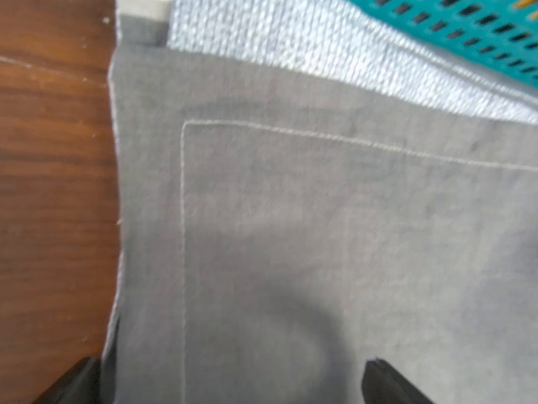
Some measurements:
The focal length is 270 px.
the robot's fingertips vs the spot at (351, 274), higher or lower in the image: lower
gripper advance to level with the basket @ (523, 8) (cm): 6.6
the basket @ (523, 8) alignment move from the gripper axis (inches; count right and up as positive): (4.5, 4.0)
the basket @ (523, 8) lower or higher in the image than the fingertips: higher
